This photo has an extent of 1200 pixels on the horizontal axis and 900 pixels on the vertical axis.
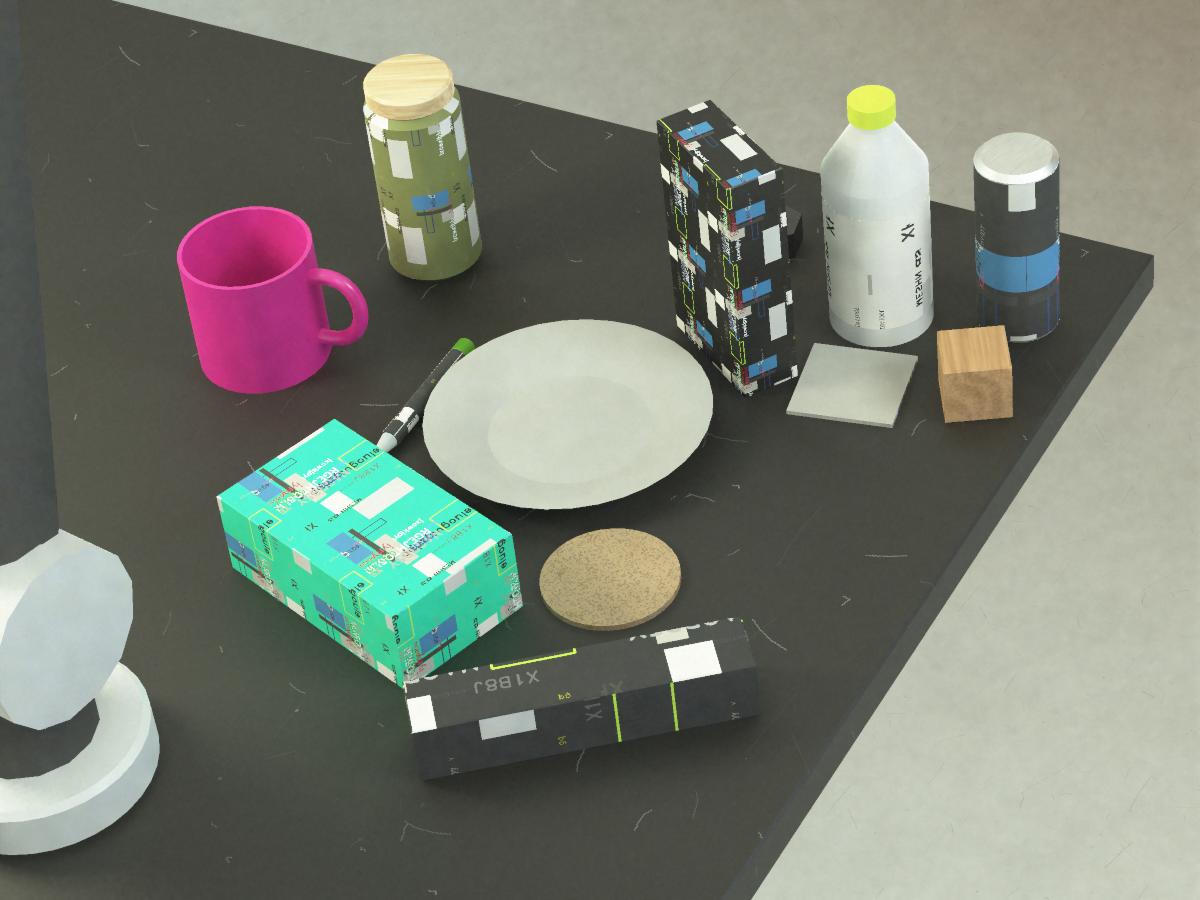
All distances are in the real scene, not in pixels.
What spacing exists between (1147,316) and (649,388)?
3.609 feet

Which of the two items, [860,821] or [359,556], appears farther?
[860,821]

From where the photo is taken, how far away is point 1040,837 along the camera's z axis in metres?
2.566

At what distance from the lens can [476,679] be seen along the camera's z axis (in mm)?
1829

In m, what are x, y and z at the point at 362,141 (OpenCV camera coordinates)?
(-0.171, -0.222, 2.313)

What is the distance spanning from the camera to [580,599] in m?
1.924

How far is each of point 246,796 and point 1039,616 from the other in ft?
3.573

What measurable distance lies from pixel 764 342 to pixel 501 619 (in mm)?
262

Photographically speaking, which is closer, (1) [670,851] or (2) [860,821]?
(1) [670,851]

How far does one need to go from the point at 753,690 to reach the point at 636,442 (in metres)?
0.252

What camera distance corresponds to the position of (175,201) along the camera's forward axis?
7.477 feet

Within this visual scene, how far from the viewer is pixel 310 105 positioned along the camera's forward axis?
235.4 centimetres

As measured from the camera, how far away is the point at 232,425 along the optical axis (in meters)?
2.085

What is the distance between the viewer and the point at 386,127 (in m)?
2.095

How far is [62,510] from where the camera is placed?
2037 millimetres

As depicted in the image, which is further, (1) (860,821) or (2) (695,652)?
(1) (860,821)

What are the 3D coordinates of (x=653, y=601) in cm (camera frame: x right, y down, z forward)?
(3.2, 9.0, 191.7)
